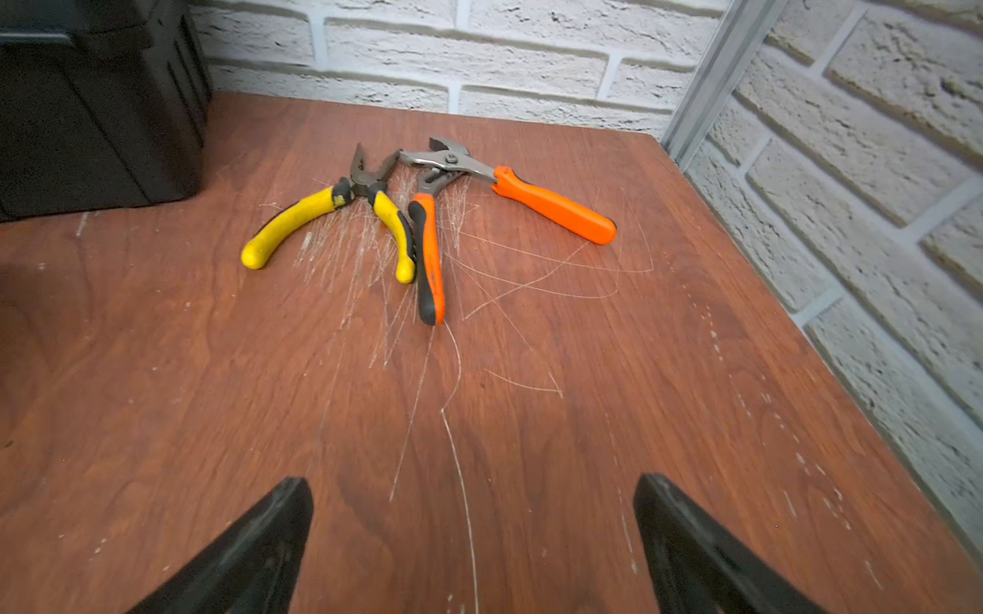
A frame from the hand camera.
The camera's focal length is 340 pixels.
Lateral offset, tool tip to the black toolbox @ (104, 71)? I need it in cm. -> left by 19.8 centimeters
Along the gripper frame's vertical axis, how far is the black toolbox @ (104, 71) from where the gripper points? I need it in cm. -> up by 10.9 centimeters
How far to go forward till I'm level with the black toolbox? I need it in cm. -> 14.7 centimeters
